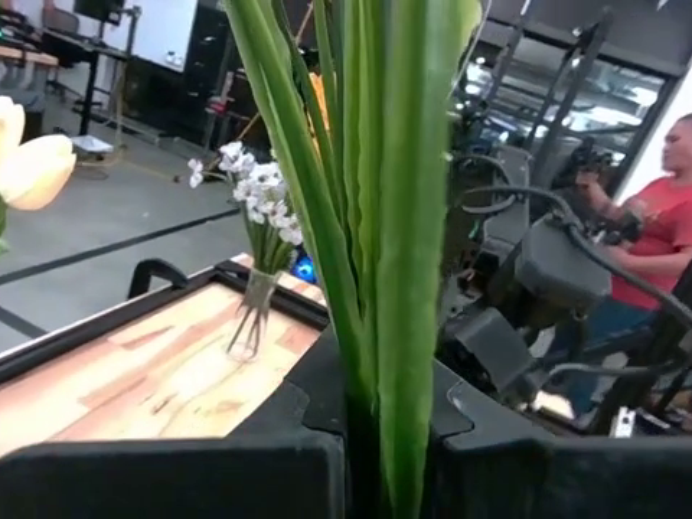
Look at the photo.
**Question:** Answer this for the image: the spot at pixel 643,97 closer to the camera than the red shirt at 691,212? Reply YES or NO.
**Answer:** NO

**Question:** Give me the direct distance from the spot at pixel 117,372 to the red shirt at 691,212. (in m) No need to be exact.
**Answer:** 2.16

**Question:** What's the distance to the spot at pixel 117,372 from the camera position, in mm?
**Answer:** 572

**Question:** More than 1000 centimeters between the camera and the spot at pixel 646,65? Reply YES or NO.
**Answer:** NO

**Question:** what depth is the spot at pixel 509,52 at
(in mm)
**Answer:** 4768

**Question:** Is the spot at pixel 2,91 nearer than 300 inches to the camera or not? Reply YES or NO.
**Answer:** YES

